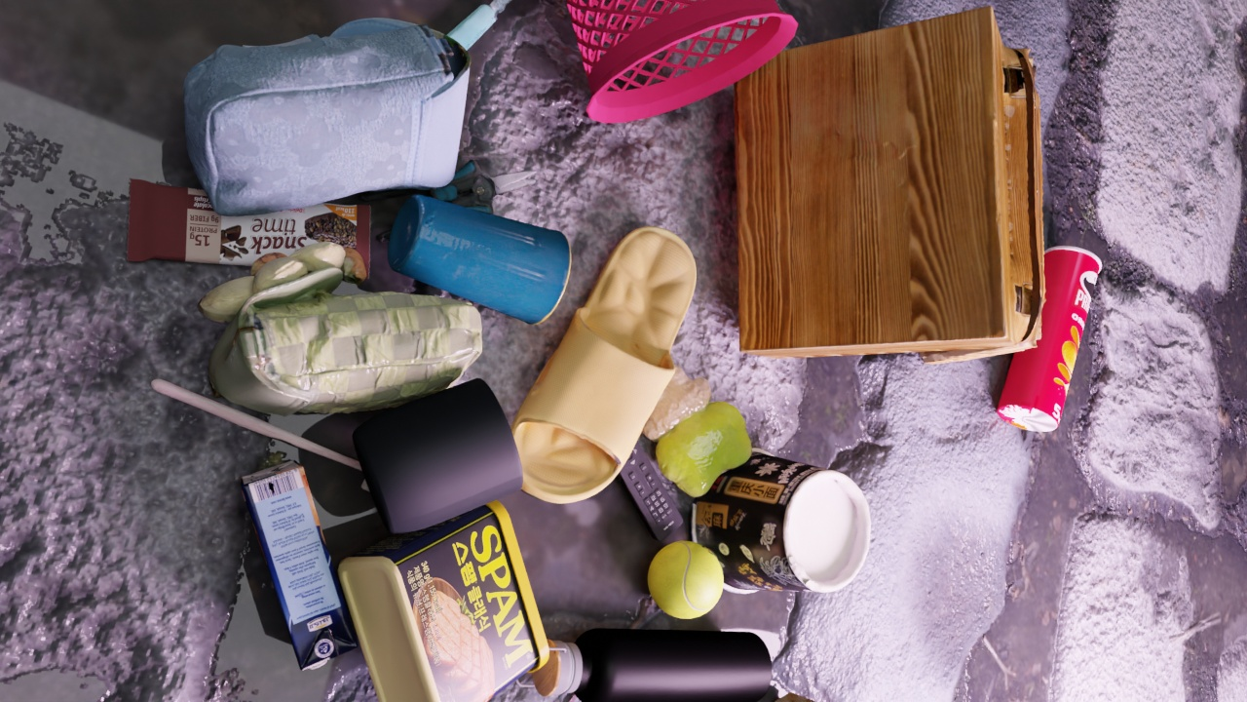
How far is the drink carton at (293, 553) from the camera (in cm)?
60.6
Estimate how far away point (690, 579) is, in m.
0.740
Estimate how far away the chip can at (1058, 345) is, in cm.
107.4
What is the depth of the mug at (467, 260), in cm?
68.0
